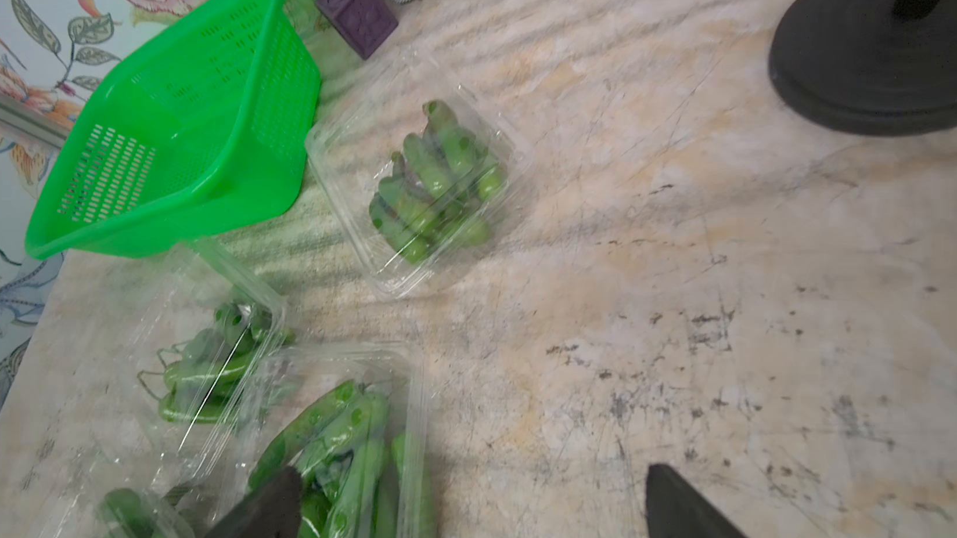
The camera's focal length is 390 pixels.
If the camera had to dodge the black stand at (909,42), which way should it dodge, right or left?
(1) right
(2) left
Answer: (2) left
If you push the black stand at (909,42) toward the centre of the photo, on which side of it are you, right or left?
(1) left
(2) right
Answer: (2) right
